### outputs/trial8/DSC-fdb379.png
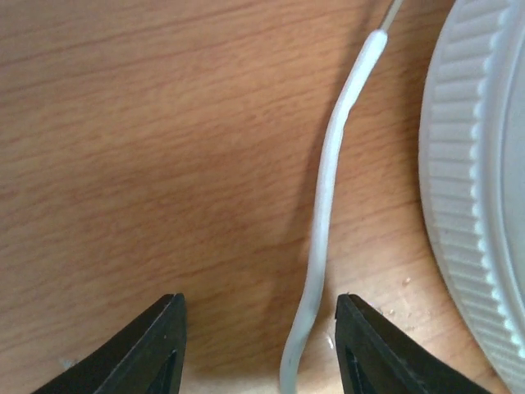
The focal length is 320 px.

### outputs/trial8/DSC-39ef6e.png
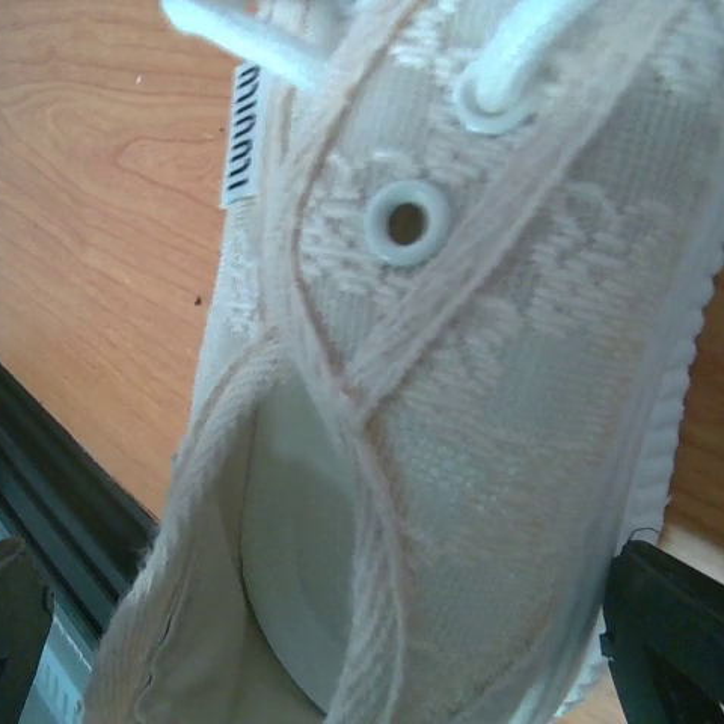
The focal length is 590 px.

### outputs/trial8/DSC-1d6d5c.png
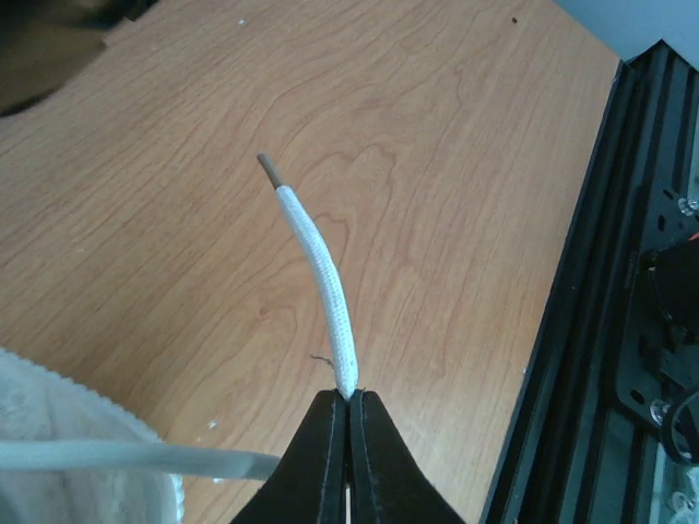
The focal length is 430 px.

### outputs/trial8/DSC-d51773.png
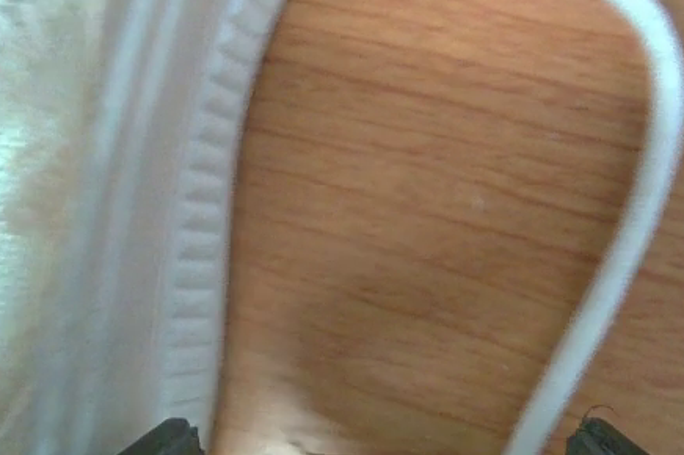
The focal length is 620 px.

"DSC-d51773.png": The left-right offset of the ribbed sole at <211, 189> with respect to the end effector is 3.2 cm left.
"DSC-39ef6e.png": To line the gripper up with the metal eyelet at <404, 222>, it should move 1.0 cm right and 5.6 cm up.
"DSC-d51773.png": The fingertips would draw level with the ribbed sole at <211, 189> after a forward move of 3.3 cm.
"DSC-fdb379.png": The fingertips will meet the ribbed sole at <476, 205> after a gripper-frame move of 5.6 cm right, 3.5 cm up and 0.3 cm forward.
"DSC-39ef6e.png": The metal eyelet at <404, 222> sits 7.0 cm from the camera.
